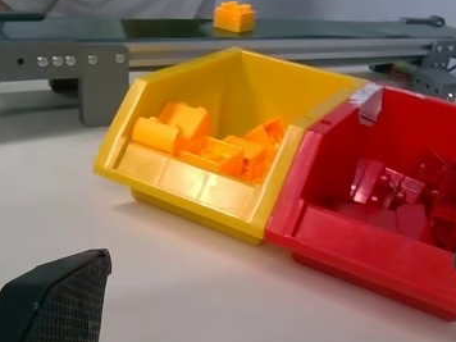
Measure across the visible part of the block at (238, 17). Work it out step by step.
Physical size ≈ 4.3 cm
Opposite edges: (214, 17), (254, 17)
Size in the image = 254 − 214 = 40 px
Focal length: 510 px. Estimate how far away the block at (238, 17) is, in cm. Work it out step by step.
Depth = focal length × physical size / size in the image = 510 × 4.3 / 40 = 54.8 cm
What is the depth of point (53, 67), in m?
0.400
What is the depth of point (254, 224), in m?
0.280
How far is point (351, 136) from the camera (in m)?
0.332
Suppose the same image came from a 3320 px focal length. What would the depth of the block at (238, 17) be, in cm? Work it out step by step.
Depth = focal length × physical size / size in the image = 3320 × 4.3 / 40 = 356.9 cm
